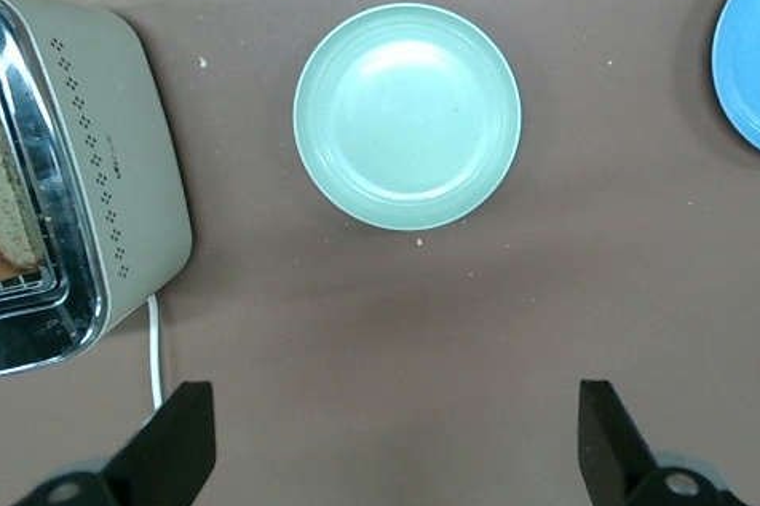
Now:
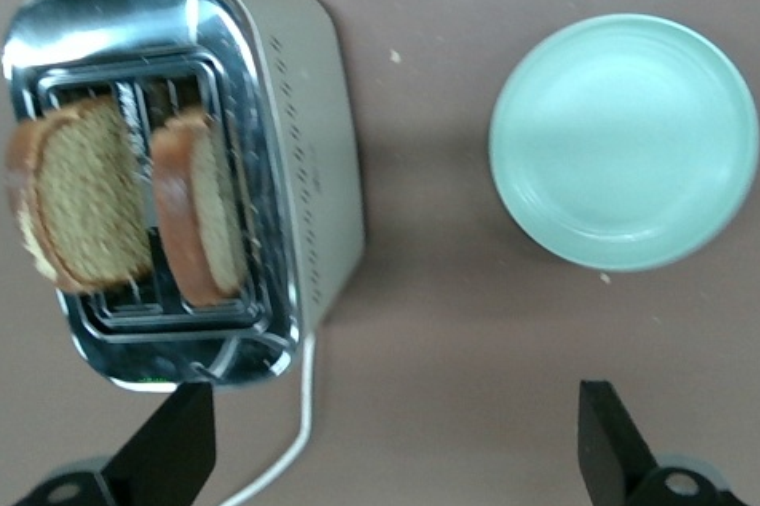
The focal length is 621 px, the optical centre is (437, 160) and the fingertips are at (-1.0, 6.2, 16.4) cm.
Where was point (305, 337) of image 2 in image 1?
[123, 316]
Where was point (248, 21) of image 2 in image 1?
[22, 23]
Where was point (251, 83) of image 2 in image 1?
[28, 77]
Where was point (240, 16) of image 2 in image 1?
[13, 19]
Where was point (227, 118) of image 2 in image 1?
[9, 110]
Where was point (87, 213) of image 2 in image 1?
out of view
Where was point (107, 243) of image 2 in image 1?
out of view
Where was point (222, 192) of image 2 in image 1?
[12, 178]
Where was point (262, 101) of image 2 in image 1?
[41, 91]
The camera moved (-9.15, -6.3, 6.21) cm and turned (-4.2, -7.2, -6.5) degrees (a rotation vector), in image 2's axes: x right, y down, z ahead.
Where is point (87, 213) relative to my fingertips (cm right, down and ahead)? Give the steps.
Same point in image 1: out of view, so can't triangulate
Estimated depth ~ 34.1 cm
Right of the camera ~ -19.4 cm
Down from the camera ~ 2.9 cm
From the fingertips = (right, down, depth) - fingertips = (-19.4, 2.9, 34.1) - (-1.0, 6.2, 16.4) = (-18.4, -3.3, 17.7) cm
Is that point where the fingertips would close? no
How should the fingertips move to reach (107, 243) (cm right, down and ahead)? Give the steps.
Same point in image 1: out of view, so can't triangulate
Estimated depth ~ 35.4 cm
Right of the camera ~ -19.0 cm
Down from the camera ~ 4.8 cm
From the fingertips = (right, down, depth) - fingertips = (-19.0, 4.8, 35.4) - (-1.0, 6.2, 16.4) = (-18.0, -1.4, 19.0) cm
Is that point where the fingertips would close? no
